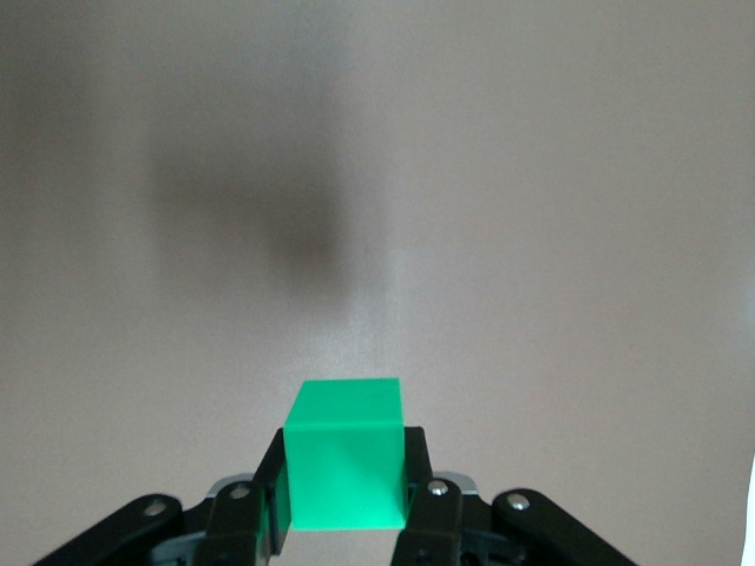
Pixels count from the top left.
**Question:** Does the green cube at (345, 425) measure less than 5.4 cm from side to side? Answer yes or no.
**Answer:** Yes.

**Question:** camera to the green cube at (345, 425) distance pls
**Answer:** 13.1 cm.

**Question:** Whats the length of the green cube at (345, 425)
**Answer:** 5.0 cm.

